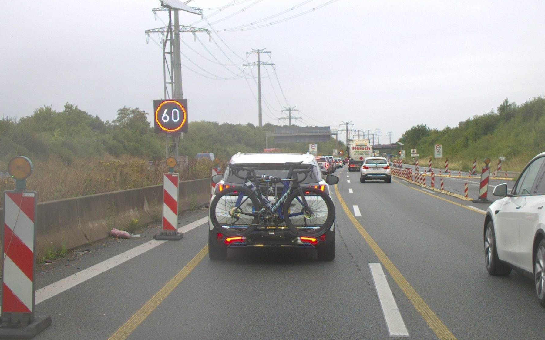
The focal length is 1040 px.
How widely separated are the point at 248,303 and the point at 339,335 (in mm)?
2017

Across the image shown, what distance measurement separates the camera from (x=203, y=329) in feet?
30.1

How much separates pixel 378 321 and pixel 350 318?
27 cm

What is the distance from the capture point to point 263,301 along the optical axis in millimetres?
11027

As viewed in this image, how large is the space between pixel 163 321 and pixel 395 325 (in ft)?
6.88

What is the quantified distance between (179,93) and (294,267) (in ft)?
72.9

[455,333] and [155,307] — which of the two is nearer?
[455,333]

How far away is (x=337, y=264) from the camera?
14.3 meters

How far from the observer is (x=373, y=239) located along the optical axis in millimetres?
19263

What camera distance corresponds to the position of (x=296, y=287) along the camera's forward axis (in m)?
12.1

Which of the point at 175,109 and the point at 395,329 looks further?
the point at 175,109

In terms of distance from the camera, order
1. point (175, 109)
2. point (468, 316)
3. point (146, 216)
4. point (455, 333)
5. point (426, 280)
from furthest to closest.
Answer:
point (175, 109) > point (146, 216) > point (426, 280) > point (468, 316) > point (455, 333)

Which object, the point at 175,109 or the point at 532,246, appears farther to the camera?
the point at 175,109

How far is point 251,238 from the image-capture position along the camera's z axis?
13513 mm

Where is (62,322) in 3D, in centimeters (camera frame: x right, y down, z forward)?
(-192, 138, 948)

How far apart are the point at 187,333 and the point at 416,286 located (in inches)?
158

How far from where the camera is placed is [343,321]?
970 cm

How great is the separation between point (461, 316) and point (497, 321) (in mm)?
474

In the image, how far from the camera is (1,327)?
8.72m

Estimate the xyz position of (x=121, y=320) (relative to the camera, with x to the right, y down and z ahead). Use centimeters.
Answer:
(-140, 139, 965)

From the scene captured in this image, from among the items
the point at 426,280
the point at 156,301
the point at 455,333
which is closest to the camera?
the point at 455,333

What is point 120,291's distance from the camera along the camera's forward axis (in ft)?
38.0

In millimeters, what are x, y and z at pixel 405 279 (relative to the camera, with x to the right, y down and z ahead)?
(1649, 1360, 12917)
